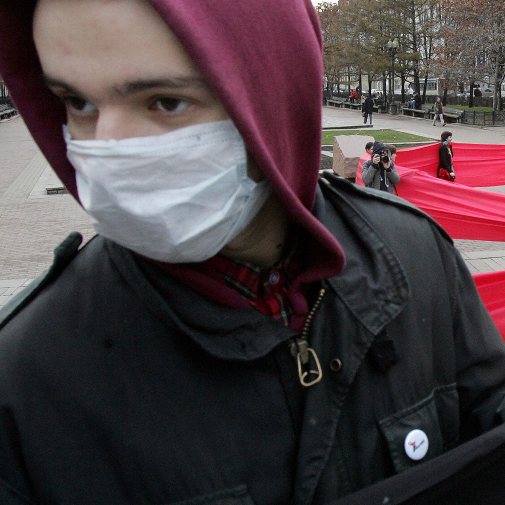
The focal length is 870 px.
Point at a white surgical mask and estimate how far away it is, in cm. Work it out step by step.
Pixel: (169, 190)
Endpoints: (78, 183), (268, 196)
Apparent size = sqrt((268 - 78)**2 + (196 - 183)**2) = 190 px
Real size ~ 13.8 cm
Depth = focal length * real size / apparent size = 870 * 13.8 / 190 = 63.2 cm
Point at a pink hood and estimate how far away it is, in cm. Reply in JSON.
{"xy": [201, 7], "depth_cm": 59.2}
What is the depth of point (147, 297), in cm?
64.9
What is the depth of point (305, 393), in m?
0.690
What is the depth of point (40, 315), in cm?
64.1
